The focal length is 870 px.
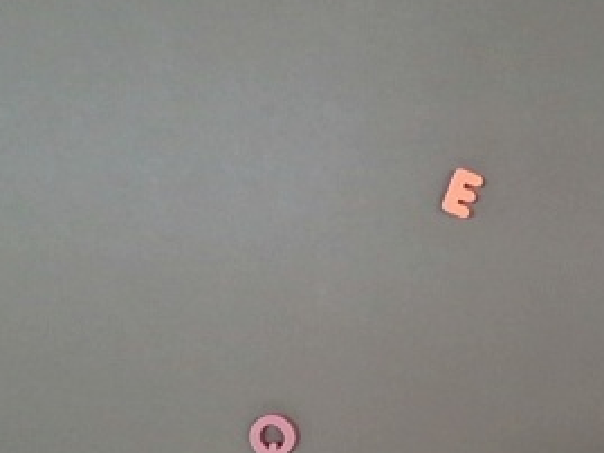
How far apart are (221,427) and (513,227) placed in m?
0.26

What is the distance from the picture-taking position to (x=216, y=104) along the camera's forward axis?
0.64 meters

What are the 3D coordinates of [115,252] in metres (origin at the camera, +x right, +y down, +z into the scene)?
(-0.131, 0.020, 0.659)

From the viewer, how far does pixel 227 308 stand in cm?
64.3

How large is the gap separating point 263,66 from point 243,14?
3.8cm

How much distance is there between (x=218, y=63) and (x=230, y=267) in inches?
5.67

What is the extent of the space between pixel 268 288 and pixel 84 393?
0.16 m

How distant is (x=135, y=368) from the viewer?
0.66 m

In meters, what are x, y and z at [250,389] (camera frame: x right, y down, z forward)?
(-0.036, 0.119, 0.639)

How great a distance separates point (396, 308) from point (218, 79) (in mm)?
204

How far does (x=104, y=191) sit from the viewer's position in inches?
25.99

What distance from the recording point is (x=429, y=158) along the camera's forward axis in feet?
2.02

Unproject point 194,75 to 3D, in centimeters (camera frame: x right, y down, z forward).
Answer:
(-7.3, -10.5, 64.7)

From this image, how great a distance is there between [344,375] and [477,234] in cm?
13.9

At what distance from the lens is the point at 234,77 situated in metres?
0.64

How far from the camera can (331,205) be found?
62.9 centimetres

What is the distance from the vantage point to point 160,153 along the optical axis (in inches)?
25.68

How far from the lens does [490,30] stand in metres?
0.61
